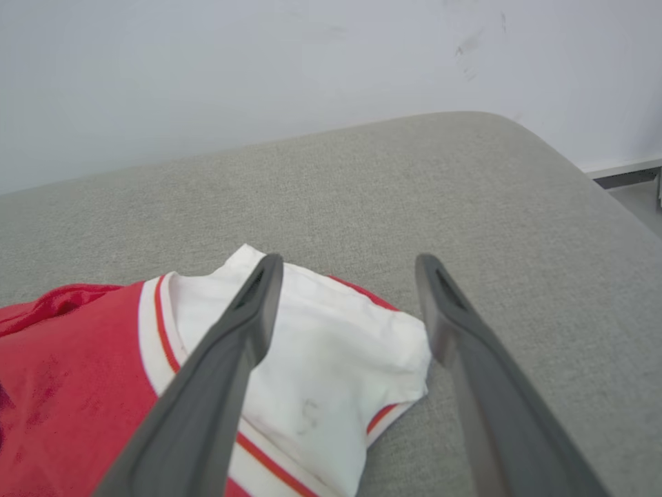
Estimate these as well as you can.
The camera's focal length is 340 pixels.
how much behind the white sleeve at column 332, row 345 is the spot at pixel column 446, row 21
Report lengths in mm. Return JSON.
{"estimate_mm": 326}
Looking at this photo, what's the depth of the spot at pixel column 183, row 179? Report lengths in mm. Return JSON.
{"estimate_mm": 355}
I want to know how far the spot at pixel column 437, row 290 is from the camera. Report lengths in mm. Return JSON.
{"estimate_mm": 90}
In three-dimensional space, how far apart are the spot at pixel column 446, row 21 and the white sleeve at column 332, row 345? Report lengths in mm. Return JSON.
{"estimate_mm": 530}
